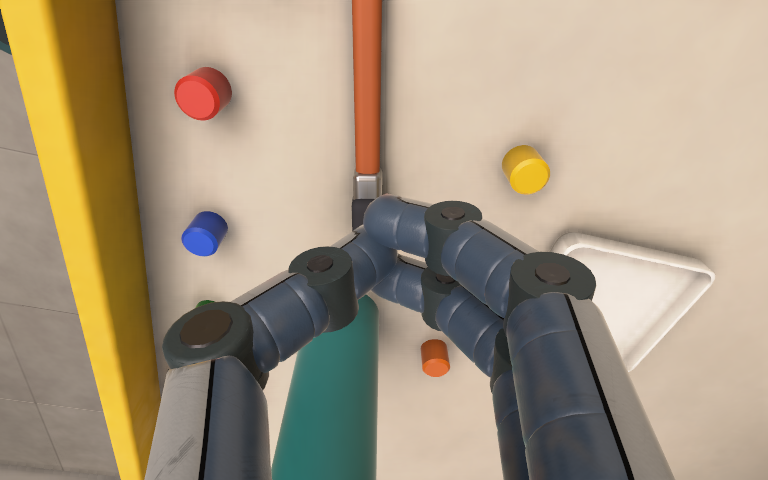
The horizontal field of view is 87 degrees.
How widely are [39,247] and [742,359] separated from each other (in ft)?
5.348

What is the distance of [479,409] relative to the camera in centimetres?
38.4

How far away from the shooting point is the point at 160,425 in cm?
6.6

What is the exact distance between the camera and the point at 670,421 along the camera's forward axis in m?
0.395

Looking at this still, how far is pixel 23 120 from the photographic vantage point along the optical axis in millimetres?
1016

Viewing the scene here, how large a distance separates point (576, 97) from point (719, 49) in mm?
71

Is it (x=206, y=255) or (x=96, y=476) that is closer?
(x=206, y=255)

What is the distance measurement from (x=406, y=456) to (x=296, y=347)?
40.4 cm

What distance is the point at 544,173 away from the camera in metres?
0.222

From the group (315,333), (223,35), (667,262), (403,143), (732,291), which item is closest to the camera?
(315,333)

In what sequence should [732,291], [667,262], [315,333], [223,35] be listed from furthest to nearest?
[732,291]
[667,262]
[223,35]
[315,333]

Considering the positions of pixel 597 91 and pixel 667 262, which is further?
pixel 667 262

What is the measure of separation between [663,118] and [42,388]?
219.2 cm

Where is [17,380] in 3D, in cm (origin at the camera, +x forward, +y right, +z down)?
(160.8, -145.8, 55.9)

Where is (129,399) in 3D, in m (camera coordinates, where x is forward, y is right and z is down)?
(0.306, -0.192, 0.121)

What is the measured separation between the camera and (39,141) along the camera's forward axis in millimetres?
186

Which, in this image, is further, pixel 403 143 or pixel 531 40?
pixel 403 143

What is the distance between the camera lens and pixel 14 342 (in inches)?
58.34

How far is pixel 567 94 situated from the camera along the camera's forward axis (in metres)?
0.219

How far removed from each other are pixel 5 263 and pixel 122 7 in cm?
152.7

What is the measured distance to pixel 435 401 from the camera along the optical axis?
0.377 meters

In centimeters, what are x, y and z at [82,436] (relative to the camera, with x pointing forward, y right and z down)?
(183.7, -137.0, 89.3)

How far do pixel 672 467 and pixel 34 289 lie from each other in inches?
67.82
